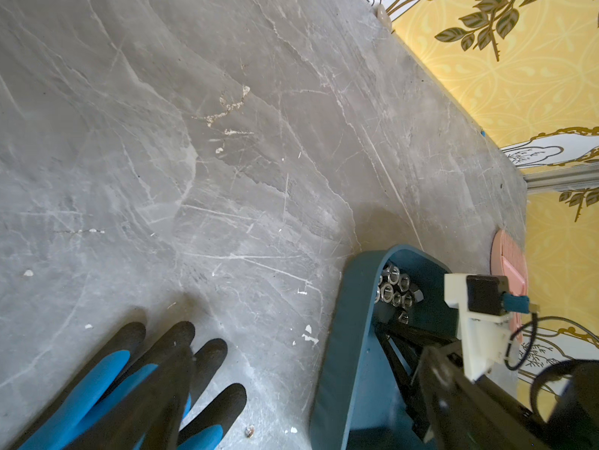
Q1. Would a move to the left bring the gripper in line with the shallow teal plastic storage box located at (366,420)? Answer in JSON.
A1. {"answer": false}

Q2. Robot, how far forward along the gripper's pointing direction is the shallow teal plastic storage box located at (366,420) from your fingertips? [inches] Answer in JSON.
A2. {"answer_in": 4}

